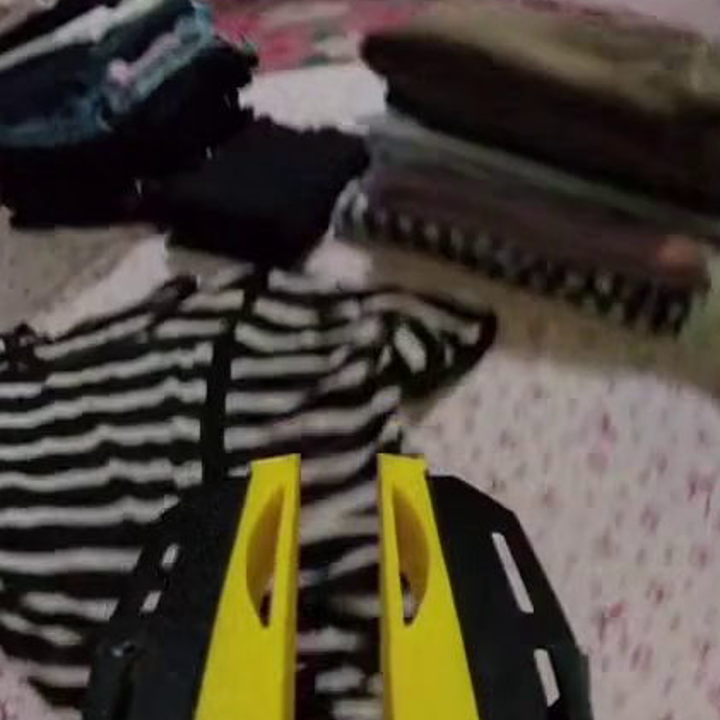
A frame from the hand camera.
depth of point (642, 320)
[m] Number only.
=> 0.341
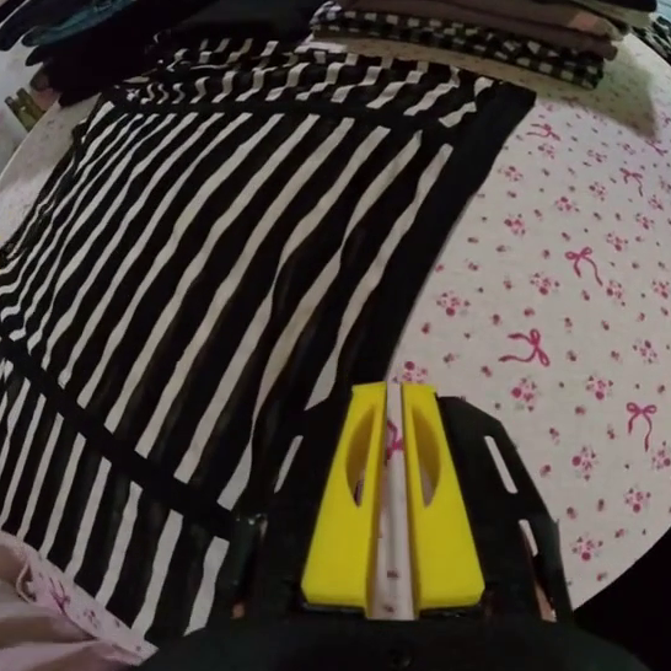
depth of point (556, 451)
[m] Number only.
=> 0.142
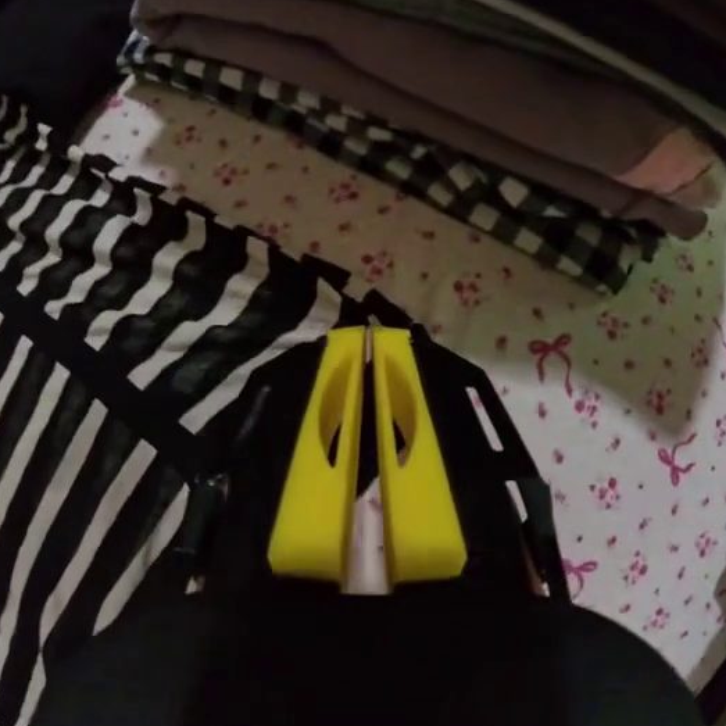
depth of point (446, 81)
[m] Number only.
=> 0.112
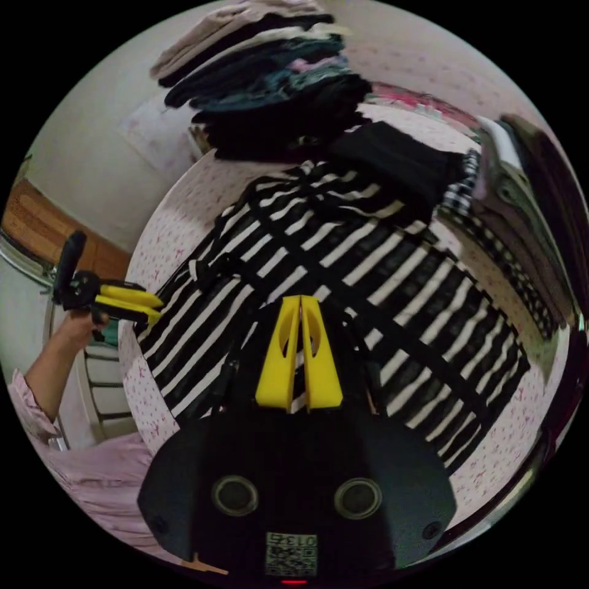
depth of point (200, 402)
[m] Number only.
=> 0.166
